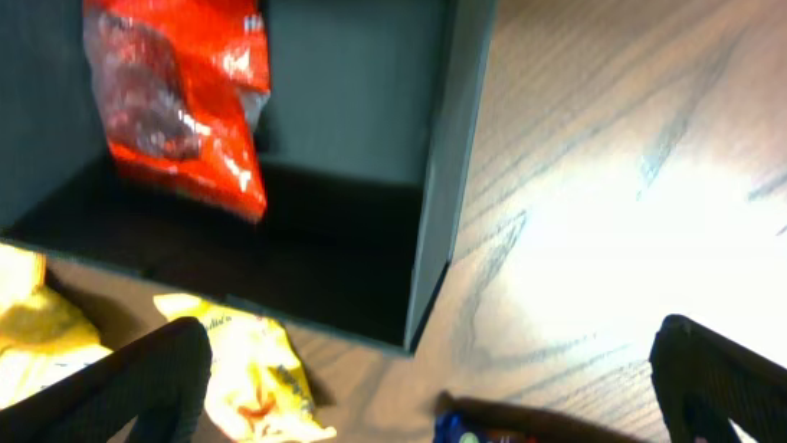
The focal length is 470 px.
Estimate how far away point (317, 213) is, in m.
0.26
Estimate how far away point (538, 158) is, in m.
0.22
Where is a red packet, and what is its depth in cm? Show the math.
Pixel: (177, 69)
Edge pixels: (86, 56), (268, 73)
Span in the image = √((268 - 86)² + (73 - 56)²) = 183 px
Physical span ≈ 8.4 cm
Depth = focal length · physical span / span in the image = 470 · 8.4 / 183 = 21.6 cm
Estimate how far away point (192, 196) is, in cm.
23.7
